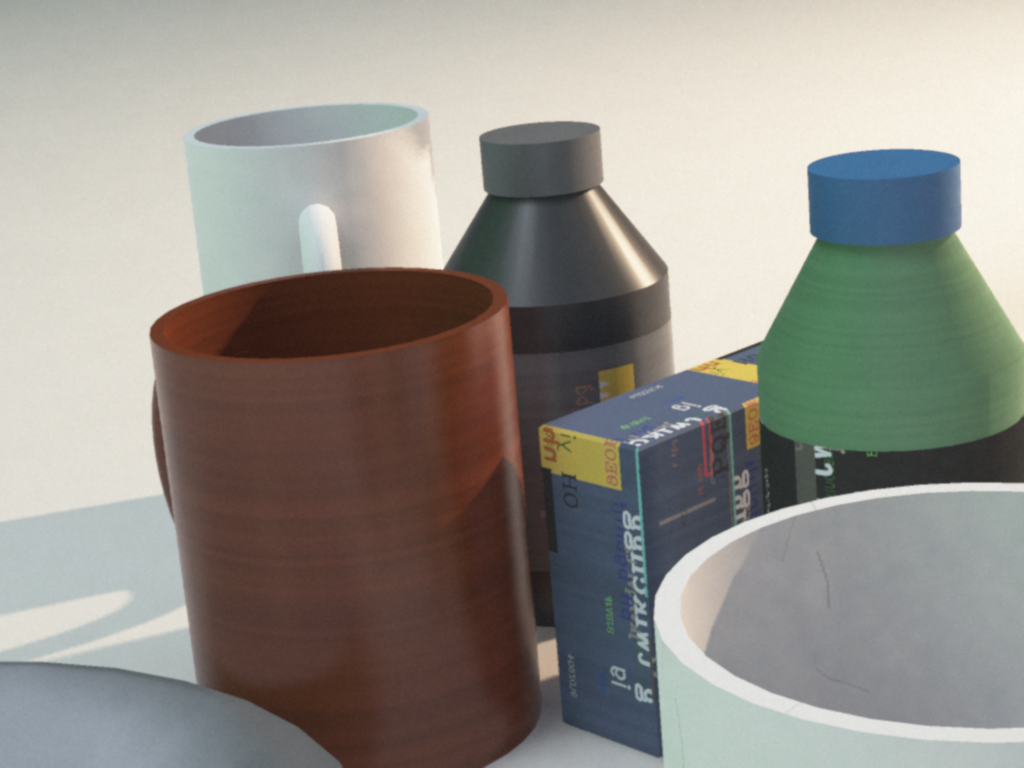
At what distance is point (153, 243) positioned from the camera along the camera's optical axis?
100.1 cm

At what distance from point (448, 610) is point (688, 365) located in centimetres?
30.7

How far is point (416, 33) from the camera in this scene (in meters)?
1.69

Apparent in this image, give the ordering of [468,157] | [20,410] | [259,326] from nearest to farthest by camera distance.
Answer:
[259,326] → [20,410] → [468,157]

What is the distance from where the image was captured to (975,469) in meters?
0.41

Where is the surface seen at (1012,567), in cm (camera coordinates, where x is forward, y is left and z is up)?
(27.6, -6.6, -2.4)

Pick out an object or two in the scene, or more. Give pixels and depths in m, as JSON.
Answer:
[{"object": "mug", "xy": [354, 509], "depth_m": 0.429}]

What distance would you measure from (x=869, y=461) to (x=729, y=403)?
5.4cm

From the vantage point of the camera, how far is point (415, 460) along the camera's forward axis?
1.410 ft

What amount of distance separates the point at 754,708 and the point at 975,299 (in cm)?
20.8

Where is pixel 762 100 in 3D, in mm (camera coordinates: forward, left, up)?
(1247, -148, 168)

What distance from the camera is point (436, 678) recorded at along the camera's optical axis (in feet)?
1.46

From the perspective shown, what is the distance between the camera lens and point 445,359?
0.43 meters

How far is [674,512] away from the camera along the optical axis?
44.3 cm

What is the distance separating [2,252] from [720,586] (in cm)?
79.9

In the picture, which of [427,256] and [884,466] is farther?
[427,256]

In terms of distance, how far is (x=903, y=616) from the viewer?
28.0cm

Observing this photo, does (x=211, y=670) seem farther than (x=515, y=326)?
No
